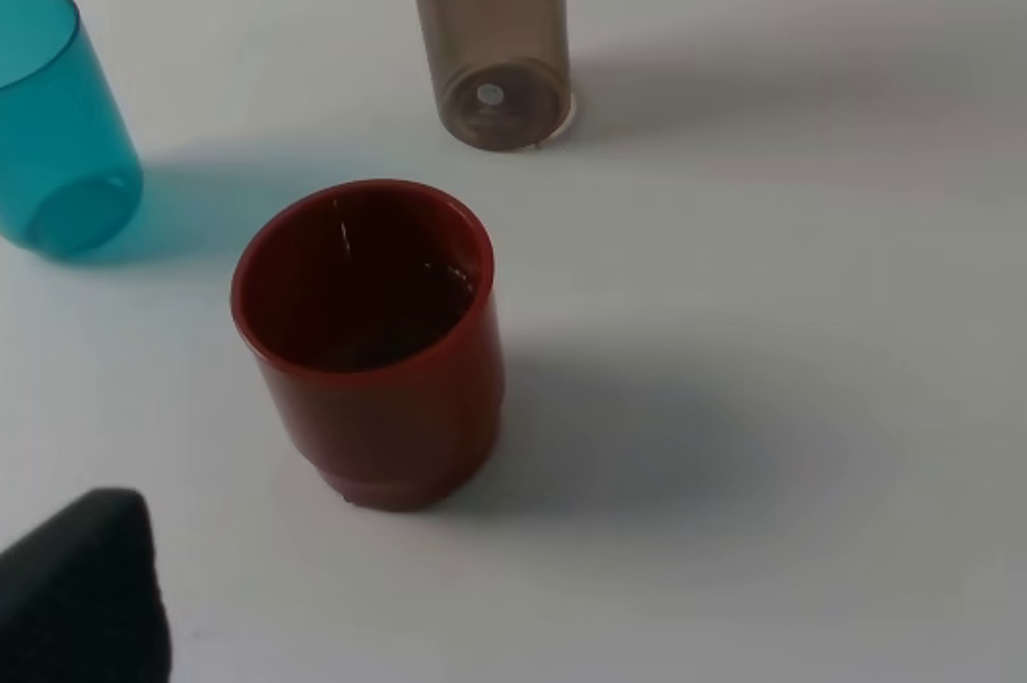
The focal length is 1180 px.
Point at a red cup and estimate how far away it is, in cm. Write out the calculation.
Location: (362, 293)
Endpoints: (320, 193), (460, 484)
Size in the image = sqrt((460 - 320)**2 + (484 - 193)**2) = 323 px
True size ~ 11.0 cm
Depth = focal length * true size / size in the image = 1180 * 11.0 / 323 = 40.2 cm
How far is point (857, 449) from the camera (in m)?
0.420
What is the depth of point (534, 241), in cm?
48.7
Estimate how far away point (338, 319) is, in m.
0.421
